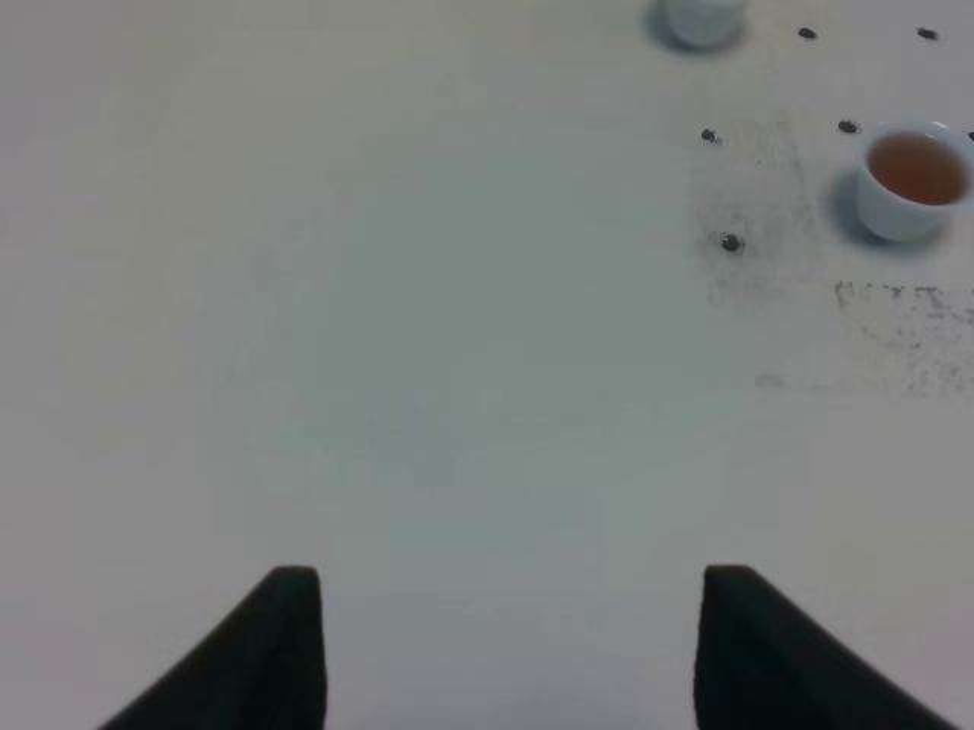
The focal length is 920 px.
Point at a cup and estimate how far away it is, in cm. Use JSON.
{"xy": [894, 216], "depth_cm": 43.1}
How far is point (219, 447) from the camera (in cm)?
38.2
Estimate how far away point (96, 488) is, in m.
0.369
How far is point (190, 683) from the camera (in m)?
0.089
